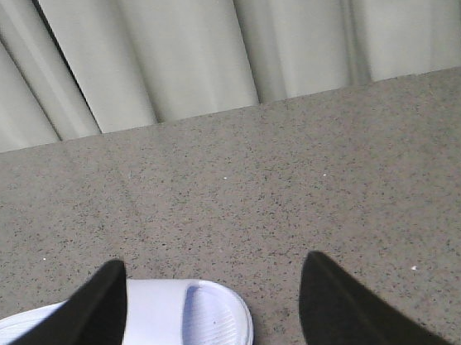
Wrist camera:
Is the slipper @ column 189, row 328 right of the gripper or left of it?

Left.

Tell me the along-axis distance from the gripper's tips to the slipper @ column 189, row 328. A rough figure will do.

15 cm.

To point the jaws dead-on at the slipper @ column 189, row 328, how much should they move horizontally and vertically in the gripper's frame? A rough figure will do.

Left by 2 cm, down by 15 cm.

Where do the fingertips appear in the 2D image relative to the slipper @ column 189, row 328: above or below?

Above.

